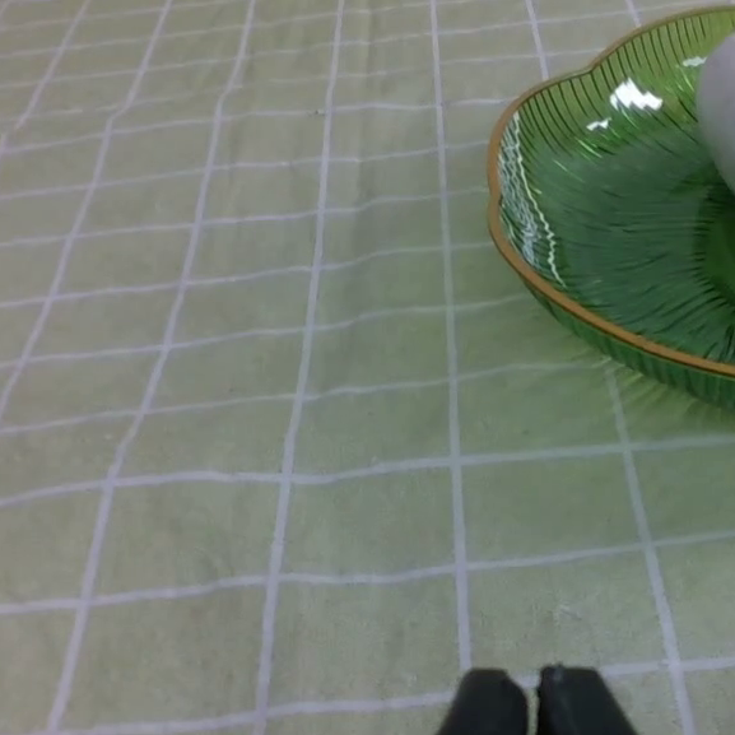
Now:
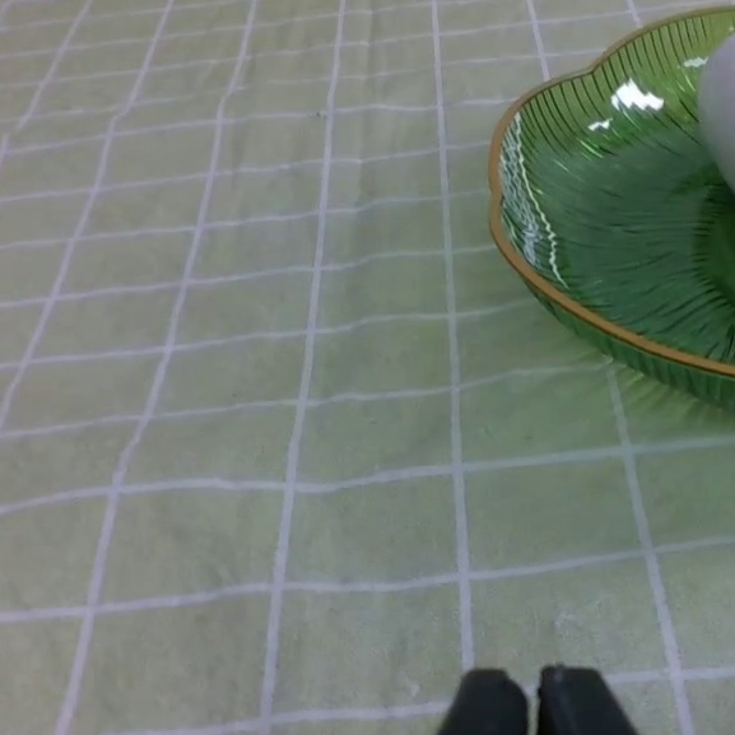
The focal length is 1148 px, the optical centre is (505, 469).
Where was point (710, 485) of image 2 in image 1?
[708, 481]
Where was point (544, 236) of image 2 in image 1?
[543, 235]
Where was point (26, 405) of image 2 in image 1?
[22, 401]
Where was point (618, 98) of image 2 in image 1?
[617, 98]
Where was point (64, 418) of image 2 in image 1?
[60, 413]
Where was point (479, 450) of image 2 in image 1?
[477, 443]
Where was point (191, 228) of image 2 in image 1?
[189, 226]
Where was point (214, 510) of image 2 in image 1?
[211, 504]
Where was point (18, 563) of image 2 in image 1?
[13, 557]
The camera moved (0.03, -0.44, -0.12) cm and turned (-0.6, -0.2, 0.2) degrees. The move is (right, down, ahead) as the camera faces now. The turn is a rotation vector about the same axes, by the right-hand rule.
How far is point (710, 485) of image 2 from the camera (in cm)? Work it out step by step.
In image 1: (708, 481)
Lens distortion: small
With the camera's turn undone = (708, 481) rotated by (0.6, 0.2, -0.2) degrees = (712, 468)
Parallax in y = 468 - 485 = -17 px
Pixels from centre = 468 - 469 = -1 px
Depth = (focal length · move down - pixels from centre · move ahead) / parallax = (1148 · (-0.44) - (-1) · (-0.12)) / (-17) = (-505.12 - 0.12) / (-17) = -505.24 / (-17) = 29.7 cm
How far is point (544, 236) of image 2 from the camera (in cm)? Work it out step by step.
In image 1: (543, 235)
Lens distortion: small
With the camera's turn undone = (543, 235) rotated by (0.6, 0.2, -0.2) degrees = (546, 222)
Parallax in y = 222 - 236 = -14 px
Pixels from centre = 222 - 469 = -247 px
Depth = (focal length · move down - pixels from centre · move ahead) / parallax = (1148 · (-0.44) - (-247) · (-0.12)) / (-14) = (-505.12 - 29.64) / (-14) = -534.76 / (-14) = 38.2 cm
